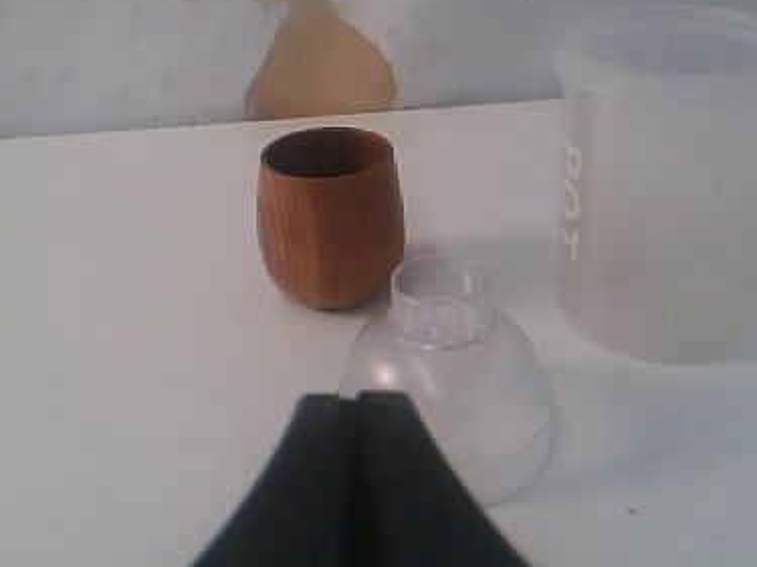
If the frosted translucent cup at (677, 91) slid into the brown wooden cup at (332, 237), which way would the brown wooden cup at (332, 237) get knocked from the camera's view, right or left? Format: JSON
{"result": "left"}
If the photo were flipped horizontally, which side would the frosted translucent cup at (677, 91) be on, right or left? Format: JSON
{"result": "left"}
